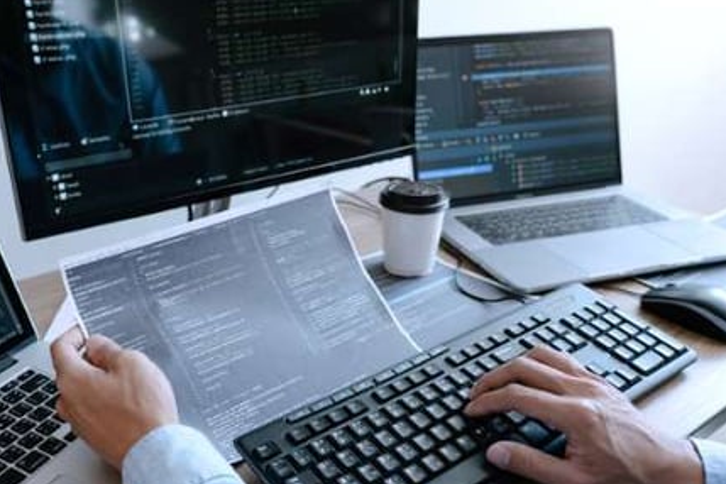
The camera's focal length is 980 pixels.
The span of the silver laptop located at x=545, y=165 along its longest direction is 389 millimeters.
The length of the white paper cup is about 94 millimeters.
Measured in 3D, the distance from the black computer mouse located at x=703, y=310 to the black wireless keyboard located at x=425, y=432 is 365 millimeters.
